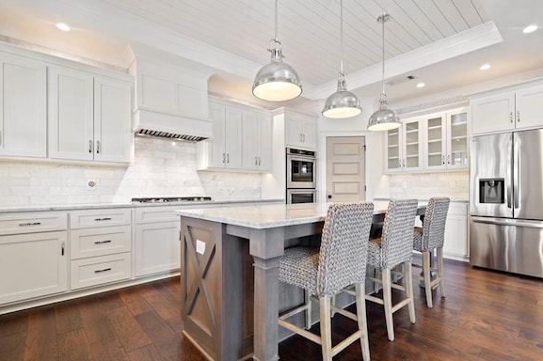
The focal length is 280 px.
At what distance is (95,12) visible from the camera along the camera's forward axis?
284 cm

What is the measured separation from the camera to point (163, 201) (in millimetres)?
3436

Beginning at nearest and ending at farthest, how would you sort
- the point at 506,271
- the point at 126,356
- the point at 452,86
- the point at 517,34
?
the point at 126,356
the point at 517,34
the point at 506,271
the point at 452,86

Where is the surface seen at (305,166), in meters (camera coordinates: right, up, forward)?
(0.62, 0.24, 4.93)

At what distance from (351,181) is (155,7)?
380 cm

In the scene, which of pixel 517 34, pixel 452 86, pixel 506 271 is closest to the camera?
pixel 517 34

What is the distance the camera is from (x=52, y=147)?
2866mm

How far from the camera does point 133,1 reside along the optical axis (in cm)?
279

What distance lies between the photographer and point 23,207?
255 cm

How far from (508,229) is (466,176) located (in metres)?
1.17

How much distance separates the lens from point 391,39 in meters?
3.33

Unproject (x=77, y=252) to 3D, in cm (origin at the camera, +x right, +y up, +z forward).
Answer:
(-191, -71, 280)

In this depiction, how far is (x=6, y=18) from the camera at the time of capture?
280 centimetres

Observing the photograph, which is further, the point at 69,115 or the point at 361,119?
the point at 361,119

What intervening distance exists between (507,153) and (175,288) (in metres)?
4.33

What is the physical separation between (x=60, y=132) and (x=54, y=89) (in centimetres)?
42

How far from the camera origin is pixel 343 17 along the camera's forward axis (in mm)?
2961

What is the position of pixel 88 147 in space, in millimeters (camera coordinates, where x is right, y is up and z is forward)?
(-1972, 360, 3080)

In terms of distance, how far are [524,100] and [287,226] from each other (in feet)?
12.2

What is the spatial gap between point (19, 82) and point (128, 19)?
120 cm

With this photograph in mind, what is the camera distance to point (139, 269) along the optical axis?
10.4 feet

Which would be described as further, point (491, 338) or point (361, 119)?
point (361, 119)
